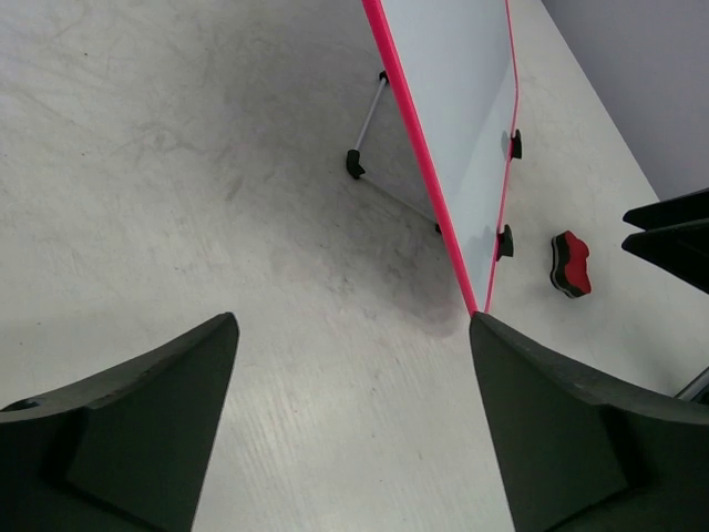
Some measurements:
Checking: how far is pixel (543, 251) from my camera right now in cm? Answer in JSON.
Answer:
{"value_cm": 46.4}
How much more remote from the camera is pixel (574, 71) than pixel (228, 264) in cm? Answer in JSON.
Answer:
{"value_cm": 46.1}
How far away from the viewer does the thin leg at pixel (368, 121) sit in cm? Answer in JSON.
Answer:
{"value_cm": 39.4}
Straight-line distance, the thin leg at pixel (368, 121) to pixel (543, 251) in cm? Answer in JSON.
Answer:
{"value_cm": 23.2}
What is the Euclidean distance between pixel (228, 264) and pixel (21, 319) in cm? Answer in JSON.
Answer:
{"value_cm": 10.8}
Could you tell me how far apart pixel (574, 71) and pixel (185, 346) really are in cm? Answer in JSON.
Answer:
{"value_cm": 83.1}
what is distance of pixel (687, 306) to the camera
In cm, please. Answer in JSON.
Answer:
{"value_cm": 60.1}
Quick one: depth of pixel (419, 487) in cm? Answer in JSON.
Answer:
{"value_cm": 27.8}
